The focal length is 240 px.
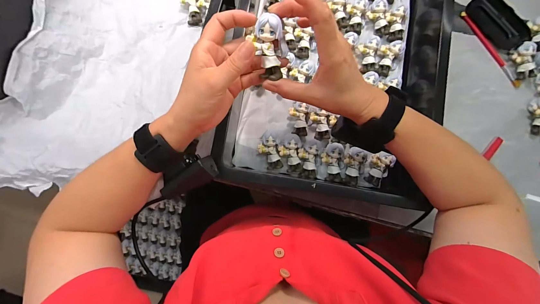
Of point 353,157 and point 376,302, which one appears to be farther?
point 353,157

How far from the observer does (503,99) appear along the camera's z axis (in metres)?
0.404

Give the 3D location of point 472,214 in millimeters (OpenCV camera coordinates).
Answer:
(228, 70, 273)

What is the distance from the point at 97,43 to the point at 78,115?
0.121 meters

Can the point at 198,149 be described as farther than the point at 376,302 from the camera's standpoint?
Yes

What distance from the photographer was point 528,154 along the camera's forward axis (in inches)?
15.37

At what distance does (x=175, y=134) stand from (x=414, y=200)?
352mm

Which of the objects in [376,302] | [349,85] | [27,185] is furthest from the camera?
[27,185]

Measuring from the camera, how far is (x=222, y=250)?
267 mm

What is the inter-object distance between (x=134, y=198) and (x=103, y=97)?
20.1cm

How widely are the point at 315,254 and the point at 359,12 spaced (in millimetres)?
386

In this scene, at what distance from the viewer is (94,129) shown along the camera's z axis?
1.178 ft

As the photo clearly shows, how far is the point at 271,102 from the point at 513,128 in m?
0.402

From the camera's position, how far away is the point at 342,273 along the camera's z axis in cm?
23.8

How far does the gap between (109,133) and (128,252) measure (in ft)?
2.410

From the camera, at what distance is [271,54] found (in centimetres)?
24.3

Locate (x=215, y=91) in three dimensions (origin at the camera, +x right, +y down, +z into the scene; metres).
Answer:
(-0.052, -0.058, 0.231)

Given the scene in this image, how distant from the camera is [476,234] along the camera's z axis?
0.264 meters

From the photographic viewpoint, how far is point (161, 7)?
0.407 meters

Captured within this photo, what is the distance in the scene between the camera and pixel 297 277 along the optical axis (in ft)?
0.811

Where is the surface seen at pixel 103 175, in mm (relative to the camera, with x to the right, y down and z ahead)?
(-174, 25, 253)

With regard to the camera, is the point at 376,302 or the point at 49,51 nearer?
the point at 376,302

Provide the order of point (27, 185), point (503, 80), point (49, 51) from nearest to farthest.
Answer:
1. point (27, 185)
2. point (49, 51)
3. point (503, 80)
